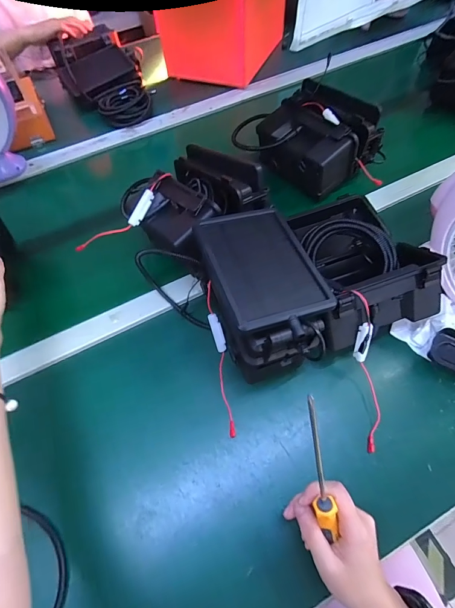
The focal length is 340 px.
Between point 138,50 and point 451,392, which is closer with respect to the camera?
point 451,392

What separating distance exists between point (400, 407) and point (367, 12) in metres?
0.457

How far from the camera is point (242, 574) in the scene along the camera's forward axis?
14.46 inches

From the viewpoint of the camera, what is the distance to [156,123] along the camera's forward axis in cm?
76.2

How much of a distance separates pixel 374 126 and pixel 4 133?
67.0cm

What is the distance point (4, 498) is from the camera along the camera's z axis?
0.979ft

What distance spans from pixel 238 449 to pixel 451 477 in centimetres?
26.1

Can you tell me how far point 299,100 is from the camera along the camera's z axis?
24.12 inches

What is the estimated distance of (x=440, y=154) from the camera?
0.770 metres

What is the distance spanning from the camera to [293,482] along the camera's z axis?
1.345ft

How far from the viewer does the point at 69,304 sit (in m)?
0.677

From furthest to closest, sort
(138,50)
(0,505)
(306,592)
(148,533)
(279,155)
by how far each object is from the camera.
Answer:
(138,50) > (279,155) > (148,533) > (306,592) > (0,505)

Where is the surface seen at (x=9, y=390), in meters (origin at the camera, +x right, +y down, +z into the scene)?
(-0.293, 0.116, 0.461)

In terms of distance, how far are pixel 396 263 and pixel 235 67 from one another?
62.1cm

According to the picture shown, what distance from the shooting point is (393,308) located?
44.2cm

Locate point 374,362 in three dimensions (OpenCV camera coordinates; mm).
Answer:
(195, 78, 454)

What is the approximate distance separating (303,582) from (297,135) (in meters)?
0.633

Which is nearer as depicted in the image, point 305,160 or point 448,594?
point 305,160

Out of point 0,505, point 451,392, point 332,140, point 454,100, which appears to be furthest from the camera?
point 454,100

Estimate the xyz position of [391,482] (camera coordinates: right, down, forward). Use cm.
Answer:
(19.5, 21.2, 40.8)

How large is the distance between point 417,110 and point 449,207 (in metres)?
0.484

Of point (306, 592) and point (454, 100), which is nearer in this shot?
point (306, 592)

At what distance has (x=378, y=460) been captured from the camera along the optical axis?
0.418 metres
